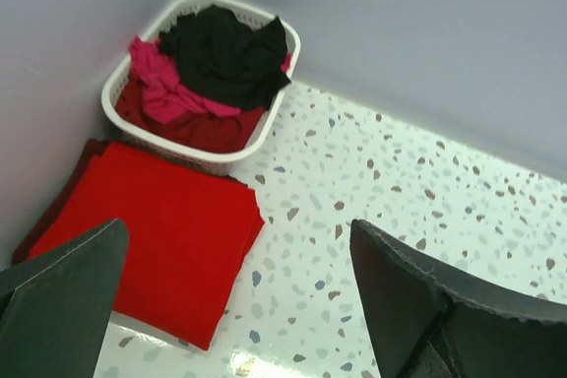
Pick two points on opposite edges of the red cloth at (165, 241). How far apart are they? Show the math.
Physical size: about 23.1 cm
Edge pixels: (69, 199), (237, 273)
Apparent size = sqrt((237 - 69)^2 + (273 - 199)^2) = 184 px
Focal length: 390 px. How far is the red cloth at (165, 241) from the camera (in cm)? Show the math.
Depth = focal length * physical size / apparent size = 390 * 23.1 / 184 = 49.0 cm
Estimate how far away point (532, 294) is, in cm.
58.1
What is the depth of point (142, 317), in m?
0.429
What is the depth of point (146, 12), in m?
0.586
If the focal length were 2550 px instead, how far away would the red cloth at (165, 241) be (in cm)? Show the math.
Depth = focal length * physical size / apparent size = 2550 * 23.1 / 184 = 320.1 cm
